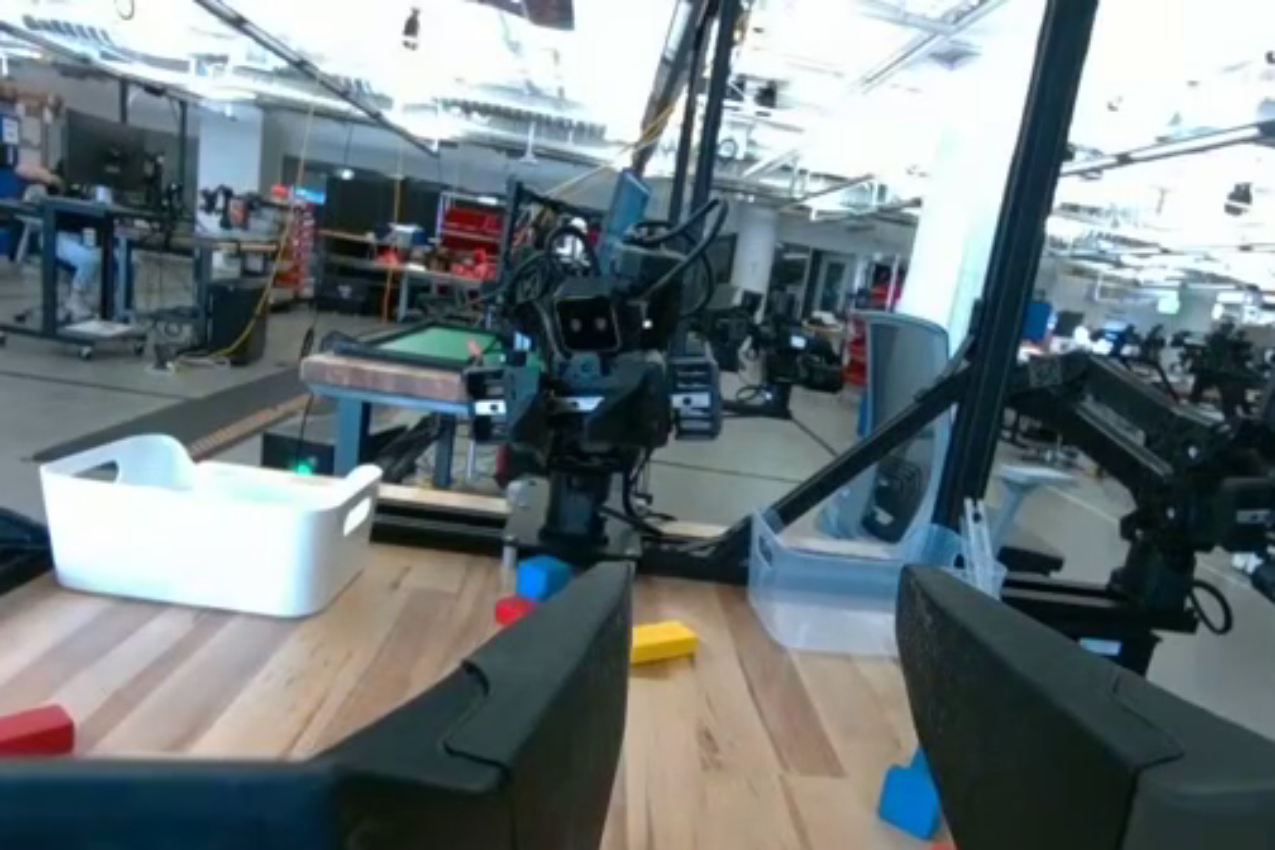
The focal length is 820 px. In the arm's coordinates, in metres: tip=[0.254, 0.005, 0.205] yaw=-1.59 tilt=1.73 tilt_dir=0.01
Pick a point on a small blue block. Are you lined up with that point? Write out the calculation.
Small blue block: pixel (909, 800)
Where the gripper would land if lowered vertically: below the picture
Error right in the picture ≈ 0.130 m
Error up in the picture ≈ 0.293 m
Picture right, in the arm's axes = (cos(yaw), sin(yaw)) = (cos(-1.59), sin(-1.59)) = (-0.019, -1.000)
Picture up, in the arm's axes = (-sin(yaw), cos(yaw)) = (1.000, -0.019)
Move = error right × picture right + error up × picture up = 0.130 × (-0.019, -1.000) + 0.293 × (1.000, -0.019) = (0.291, -0.136) m
New position = tip + move = (0.254, 0.005) + (0.291, -0.136) = (0.545, -0.131) m
Length of the move = √(0.291² + (-0.136)²) = 0.321 m
Lined up (within 0.02 m)? 0.321 ≥ 0.02, so no
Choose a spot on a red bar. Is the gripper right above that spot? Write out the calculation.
Red bar: pixel (31, 732)
Where the gripper would land if lowered vertically: below the picture
Error right in the picture ≈ -0.298 m
Error up in the picture ≈ 0.243 m
Picture right, in the arm's axes = (cos(yaw), sin(yaw)) = (cos(-1.59), sin(-1.59)) = (-0.019, -1.000)
Picture up, in the arm's axes = (-sin(yaw), cos(yaw)) = (1.000, -0.019)
Move = error right × picture right + error up × picture up = -0.298 × (-0.019, -1.000) + 0.243 × (1.000, -0.019) = (0.249, 0.293) m
New position = tip + move = (0.254, 0.005) + (0.249, 0.293) = (0.503, 0.298) m
Length of the move = √(0.249² + 0.293²) = 0.385 m
Lined up (within 0.02 m)? 0.385 ≥ 0.02, so no
